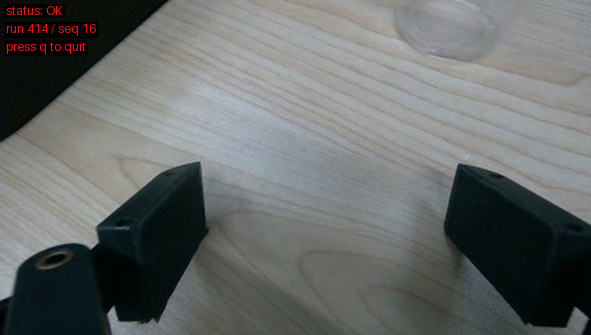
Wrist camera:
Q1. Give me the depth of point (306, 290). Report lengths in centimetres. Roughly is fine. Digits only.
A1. 9

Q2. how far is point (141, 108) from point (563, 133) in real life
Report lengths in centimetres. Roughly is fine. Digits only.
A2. 17

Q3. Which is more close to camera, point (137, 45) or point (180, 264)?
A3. point (180, 264)

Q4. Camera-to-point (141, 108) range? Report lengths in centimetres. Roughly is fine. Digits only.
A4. 12

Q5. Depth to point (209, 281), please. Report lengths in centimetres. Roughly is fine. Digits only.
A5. 9

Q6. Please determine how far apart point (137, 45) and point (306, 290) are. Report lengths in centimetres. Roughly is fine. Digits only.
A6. 13

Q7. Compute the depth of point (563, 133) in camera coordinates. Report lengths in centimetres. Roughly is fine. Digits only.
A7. 12

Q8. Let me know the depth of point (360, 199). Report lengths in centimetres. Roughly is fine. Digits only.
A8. 10

